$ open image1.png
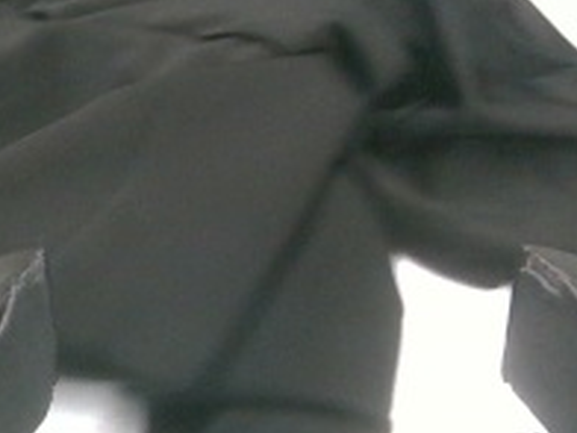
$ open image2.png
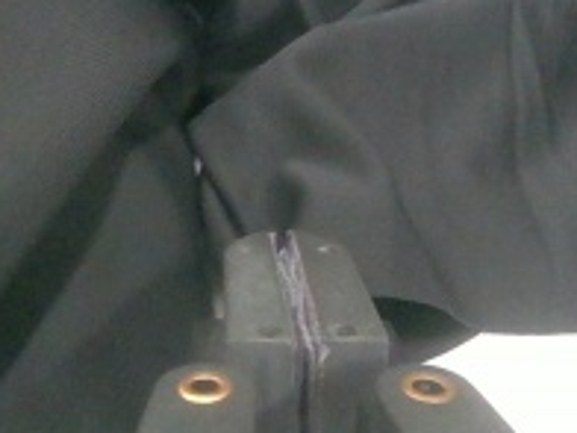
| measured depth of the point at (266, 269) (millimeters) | 95 |
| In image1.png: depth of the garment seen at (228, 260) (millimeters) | 151 |
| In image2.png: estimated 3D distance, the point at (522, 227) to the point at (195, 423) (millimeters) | 130 |
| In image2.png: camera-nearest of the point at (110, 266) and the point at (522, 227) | point at (110, 266) |
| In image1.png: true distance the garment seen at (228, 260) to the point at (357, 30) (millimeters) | 87 |
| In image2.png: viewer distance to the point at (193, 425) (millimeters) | 63 |
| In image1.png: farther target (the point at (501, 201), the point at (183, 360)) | point at (501, 201) |
